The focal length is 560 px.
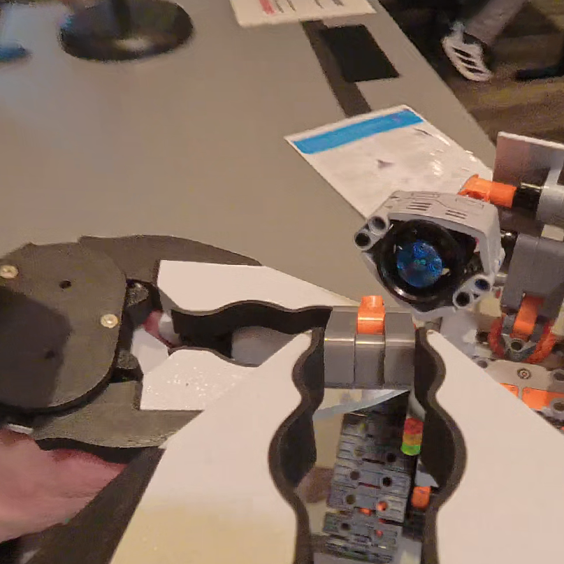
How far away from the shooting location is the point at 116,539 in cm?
7.5

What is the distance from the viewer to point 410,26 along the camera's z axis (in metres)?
3.351

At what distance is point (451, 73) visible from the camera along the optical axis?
9.933 ft

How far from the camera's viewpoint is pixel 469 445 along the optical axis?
8.7cm

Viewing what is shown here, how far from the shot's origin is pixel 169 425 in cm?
19.4

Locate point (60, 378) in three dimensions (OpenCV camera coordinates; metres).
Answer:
(-0.072, 0.035, 0.200)

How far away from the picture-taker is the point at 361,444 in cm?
26.4

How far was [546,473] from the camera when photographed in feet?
0.259

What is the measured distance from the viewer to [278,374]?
11.2cm

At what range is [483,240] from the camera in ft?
0.587
